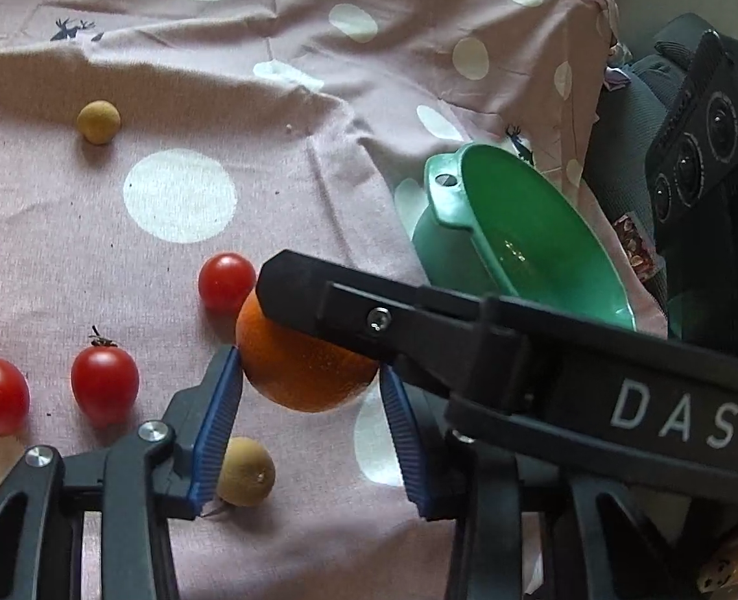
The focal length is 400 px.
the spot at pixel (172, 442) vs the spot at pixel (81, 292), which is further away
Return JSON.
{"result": "spot at pixel (81, 292)"}
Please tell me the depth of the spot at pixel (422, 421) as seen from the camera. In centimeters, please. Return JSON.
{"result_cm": 8.4}
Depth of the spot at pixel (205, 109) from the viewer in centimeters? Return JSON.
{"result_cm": 22.1}
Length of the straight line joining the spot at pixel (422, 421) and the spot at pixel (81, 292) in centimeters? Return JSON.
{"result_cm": 15.5}
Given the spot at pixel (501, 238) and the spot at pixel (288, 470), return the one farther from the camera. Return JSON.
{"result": "spot at pixel (501, 238)"}
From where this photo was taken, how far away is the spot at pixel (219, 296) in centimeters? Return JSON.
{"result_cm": 16.8}
